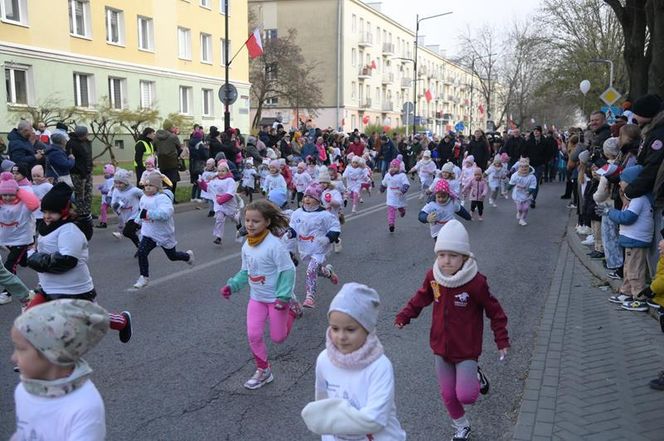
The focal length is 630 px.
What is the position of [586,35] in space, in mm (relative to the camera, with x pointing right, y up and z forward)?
(19246, 13990, 47781)

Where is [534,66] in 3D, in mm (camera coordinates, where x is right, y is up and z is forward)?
(17778, 13520, 55469)

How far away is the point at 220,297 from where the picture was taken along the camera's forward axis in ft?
26.5

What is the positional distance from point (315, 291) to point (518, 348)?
9.61 ft

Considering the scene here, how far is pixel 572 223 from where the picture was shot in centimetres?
1472

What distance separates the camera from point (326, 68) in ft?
207

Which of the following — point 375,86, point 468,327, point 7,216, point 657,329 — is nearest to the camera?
point 468,327

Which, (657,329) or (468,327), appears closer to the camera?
(468,327)

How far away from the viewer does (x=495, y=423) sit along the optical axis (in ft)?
15.1

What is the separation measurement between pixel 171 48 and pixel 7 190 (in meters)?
29.3

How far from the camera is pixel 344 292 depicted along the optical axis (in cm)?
303

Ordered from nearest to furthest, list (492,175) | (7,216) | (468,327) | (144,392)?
1. (468,327)
2. (144,392)
3. (7,216)
4. (492,175)

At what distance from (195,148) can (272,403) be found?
15.3 meters

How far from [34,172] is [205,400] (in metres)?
6.88

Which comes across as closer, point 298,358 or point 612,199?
point 298,358

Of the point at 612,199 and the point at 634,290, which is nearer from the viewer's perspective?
the point at 634,290

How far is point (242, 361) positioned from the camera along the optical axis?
580cm

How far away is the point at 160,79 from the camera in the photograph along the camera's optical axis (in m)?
34.2

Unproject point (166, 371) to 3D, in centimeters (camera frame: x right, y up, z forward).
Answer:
(-145, -132, 552)

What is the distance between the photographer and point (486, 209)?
18453 millimetres

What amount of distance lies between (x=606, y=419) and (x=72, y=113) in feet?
76.1

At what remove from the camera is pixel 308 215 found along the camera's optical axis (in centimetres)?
797

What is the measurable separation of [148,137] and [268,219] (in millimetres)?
11610
